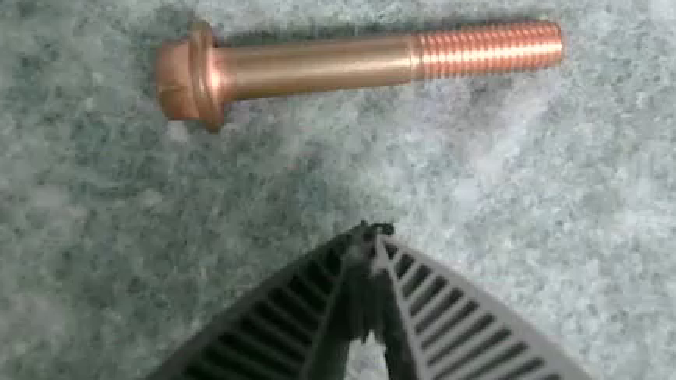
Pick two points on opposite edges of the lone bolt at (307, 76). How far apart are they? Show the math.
Real size ≈ 5.9 cm
Endpoints: (154, 78), (485, 74)
Size in the image = √((485 - 154)² + (78 - 74)²) = 331 px
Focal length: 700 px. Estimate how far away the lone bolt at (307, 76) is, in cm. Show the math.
Depth = focal length × real size / size in the image = 700 × 5.9 / 331 = 12.5 cm
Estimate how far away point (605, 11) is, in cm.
13.8
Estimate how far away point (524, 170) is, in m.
0.135
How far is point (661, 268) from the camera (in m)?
0.133
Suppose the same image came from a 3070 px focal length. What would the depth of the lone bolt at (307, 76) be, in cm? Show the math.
Depth = focal length × real size / size in the image = 3070 × 5.9 / 331 = 54.7 cm
